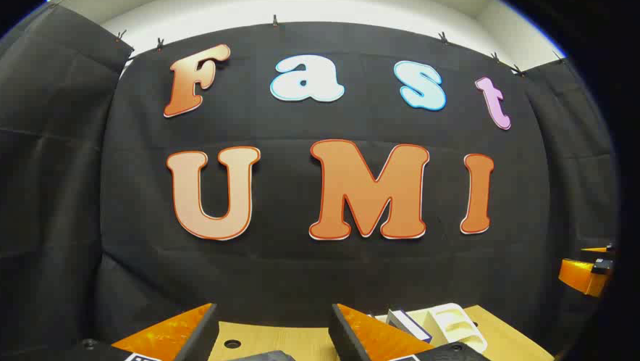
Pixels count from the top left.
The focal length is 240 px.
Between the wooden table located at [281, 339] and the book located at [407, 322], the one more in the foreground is the book.
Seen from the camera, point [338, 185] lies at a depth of 26.1 inches.
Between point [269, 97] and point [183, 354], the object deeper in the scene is point [269, 97].
